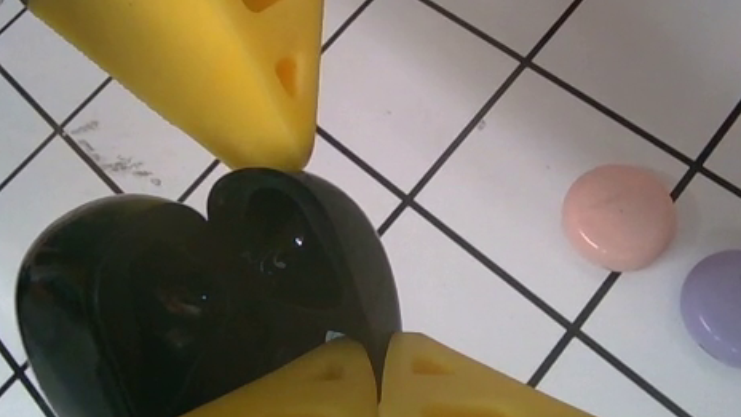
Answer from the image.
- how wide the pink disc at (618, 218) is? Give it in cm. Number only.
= 4.9
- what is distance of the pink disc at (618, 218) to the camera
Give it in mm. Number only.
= 283
